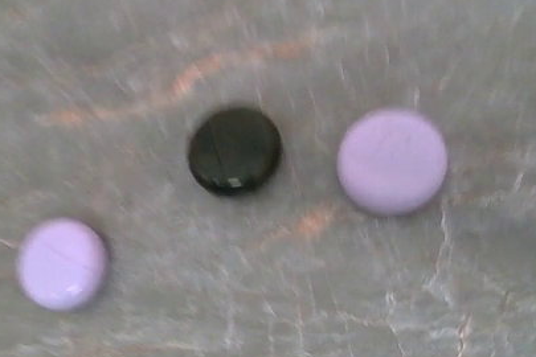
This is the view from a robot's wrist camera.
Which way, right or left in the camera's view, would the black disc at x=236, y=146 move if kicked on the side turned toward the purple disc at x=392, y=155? left
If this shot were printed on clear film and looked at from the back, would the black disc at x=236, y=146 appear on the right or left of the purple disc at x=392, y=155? right
